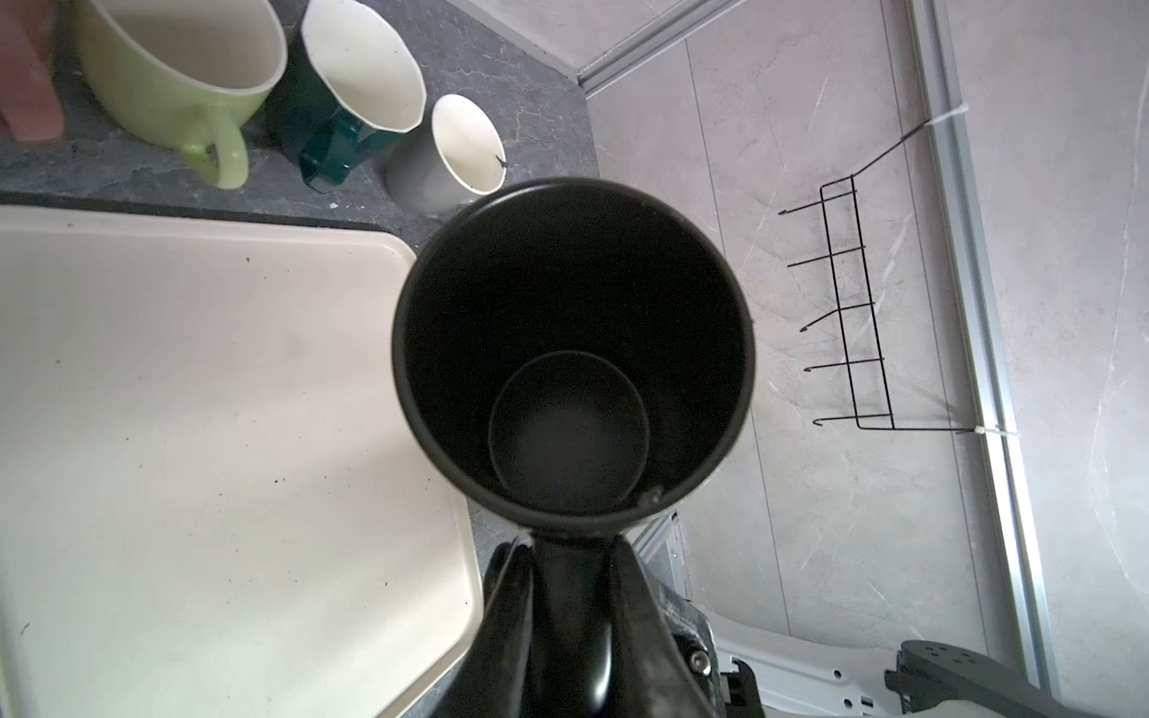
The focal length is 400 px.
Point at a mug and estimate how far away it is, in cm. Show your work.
Pixel: (329, 121)
Edge pixels: (270, 133), (399, 36)
Span in pixels = sqrt((399 - 270)^2 + (133 - 36)^2) = 161 px
Actual span: about 11.8 cm
Distance from the camera = focal length * actual span / span in pixels = 400 * 11.8 / 161 = 29.3 cm
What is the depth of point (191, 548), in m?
0.25
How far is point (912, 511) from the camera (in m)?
0.58
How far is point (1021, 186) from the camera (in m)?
0.48
